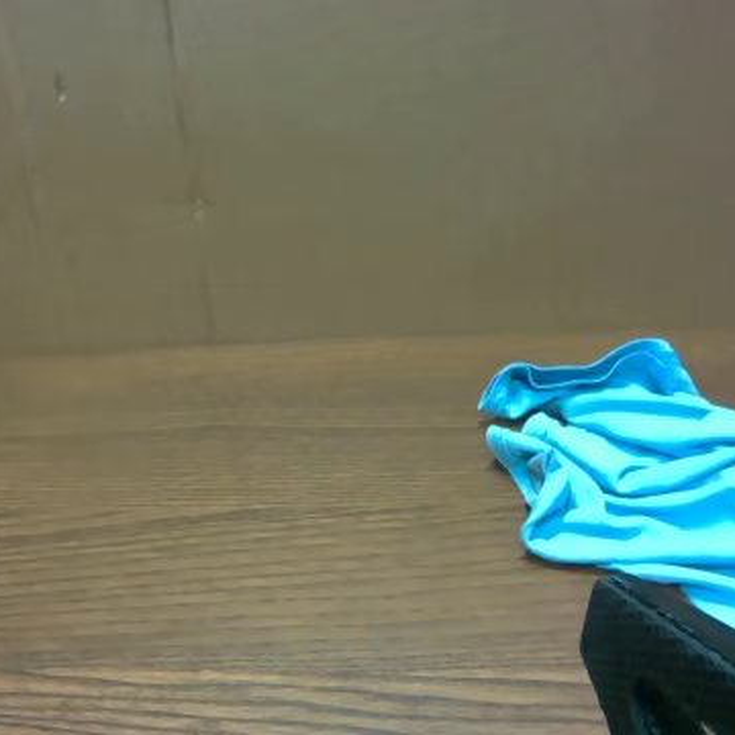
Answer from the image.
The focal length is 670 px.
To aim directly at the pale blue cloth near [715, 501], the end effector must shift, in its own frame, down.
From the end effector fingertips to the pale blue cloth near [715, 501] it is 34.6 centimetres.
